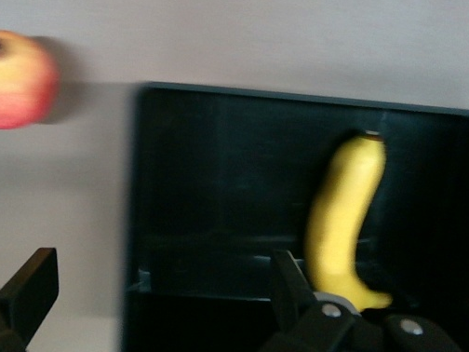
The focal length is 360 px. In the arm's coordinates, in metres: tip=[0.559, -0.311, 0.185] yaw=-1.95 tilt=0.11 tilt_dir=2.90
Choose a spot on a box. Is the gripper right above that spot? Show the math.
Box: pixel (230, 165)
Going straight down, the gripper lands at: (172, 159)
Gap right in the image ≈ 0.056 m
Gap up in the image ≈ -0.008 m
Image right, in the arm's axes = (cos(yaw), sin(yaw)) = (cos(-1.95), sin(-1.95)) = (-0.370, -0.929)
Image up, in the arm's axes = (-sin(yaw), cos(yaw)) = (0.929, -0.370)
Move = gap right · image right + gap up · image up = 0.056 · (-0.370, -0.929) + (-0.008) · (0.929, -0.370) = (-0.028, -0.049) m
Goal = tip + move = (0.559, -0.311) + (-0.028, -0.049) = (0.531, -0.360) m
Distance to move = √((-0.028)² + (-0.049)²) = 0.056 m
Lined up (within 0.02 m)? 0.056 ≥ 0.02, so no
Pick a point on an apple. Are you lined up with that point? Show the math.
Apple: pixel (0, 76)
Going straight down, the gripper lands at: (172, 159)
Gap right in the image ≈ -0.120 m
Gap up in the image ≈ 0.083 m
Image right, in the arm's axes = (cos(yaw), sin(yaw)) = (cos(-1.95), sin(-1.95)) = (-0.370, -0.929)
Image up, in the arm's axes = (-sin(yaw), cos(yaw)) = (0.929, -0.370)
Move = gap right · image right + gap up · image up = -0.120 · (-0.370, -0.929) + 0.083 · (0.929, -0.370) = (0.122, 0.081) m
Goal = tip + move = (0.559, -0.311) + (0.122, 0.081) = (0.681, -0.230) m
Distance to move = √(0.122² + 0.081²) = 0.146 m
Lined up (within 0.02 m)? 0.146 ≥ 0.02, so no
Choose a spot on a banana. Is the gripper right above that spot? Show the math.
Banana: pixel (355, 169)
Going straight down, the gripper lands at: (172, 159)
Gap right in the image ≈ 0.162 m
Gap up in the image ≈ -0.005 m
Image right, in the arm's axes = (cos(yaw), sin(yaw)) = (cos(-1.95), sin(-1.95)) = (-0.370, -0.929)
Image up, in the arm's axes = (-sin(yaw), cos(yaw)) = (0.929, -0.370)
Move = gap right · image right + gap up · image up = 0.162 · (-0.370, -0.929) + (-0.005) · (0.929, -0.370) = (-0.065, -0.149) m
Goal = tip + move = (0.559, -0.311) + (-0.065, -0.149) = (0.494, -0.460) m
Distance to move = √((-0.065)² + (-0.149)²) = 0.163 m
Lined up (within 0.02 m)? 0.163 ≥ 0.02, so no
